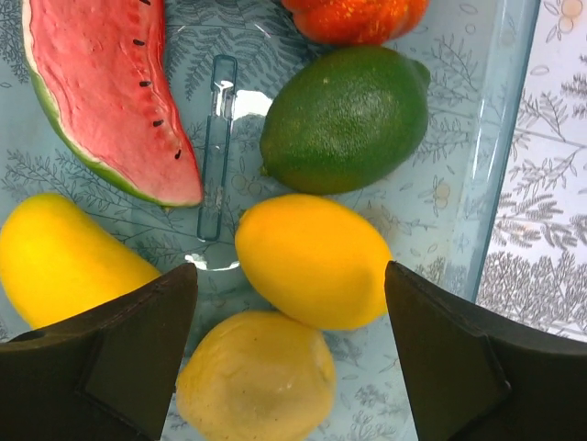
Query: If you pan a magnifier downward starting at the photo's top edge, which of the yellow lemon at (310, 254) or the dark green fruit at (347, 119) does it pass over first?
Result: the dark green fruit
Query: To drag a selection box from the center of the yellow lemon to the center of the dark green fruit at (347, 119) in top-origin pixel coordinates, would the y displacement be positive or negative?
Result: negative
